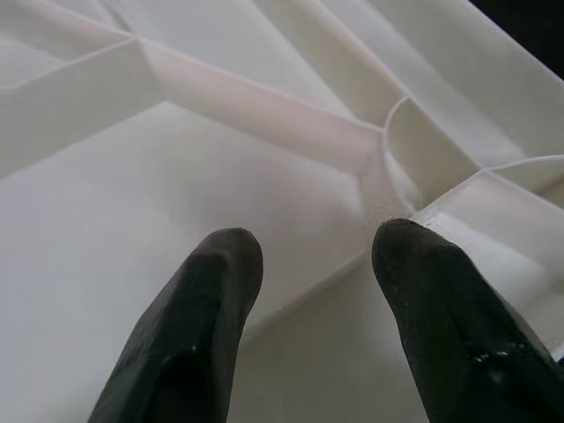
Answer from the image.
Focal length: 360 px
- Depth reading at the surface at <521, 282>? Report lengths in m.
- ~0.136 m
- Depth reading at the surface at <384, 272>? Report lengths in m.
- ~0.095 m
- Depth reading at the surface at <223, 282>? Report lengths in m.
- ~0.069 m
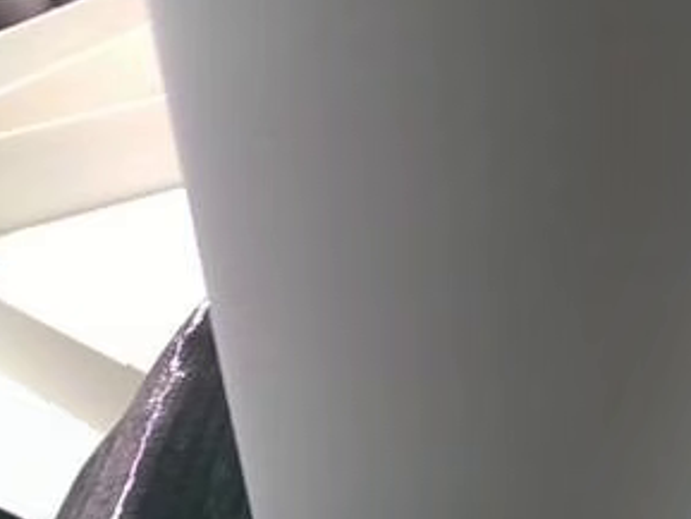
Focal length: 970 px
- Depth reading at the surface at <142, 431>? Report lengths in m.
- ~0.070 m
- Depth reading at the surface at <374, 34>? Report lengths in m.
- ~0.045 m
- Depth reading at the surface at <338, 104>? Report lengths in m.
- ~0.048 m
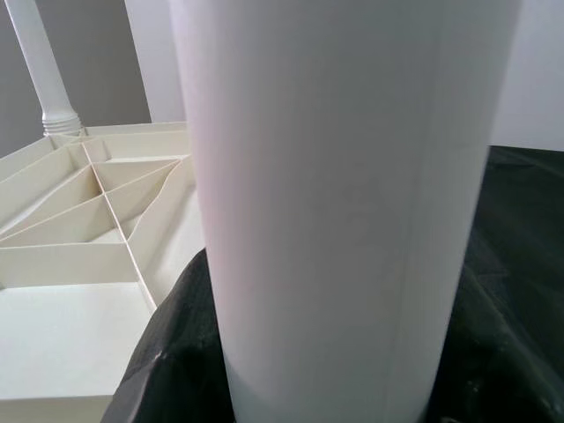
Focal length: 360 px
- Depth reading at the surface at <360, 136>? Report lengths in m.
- ~0.045 m
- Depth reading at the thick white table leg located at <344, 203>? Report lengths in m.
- ~0.049 m
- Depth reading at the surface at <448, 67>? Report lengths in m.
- ~0.043 m
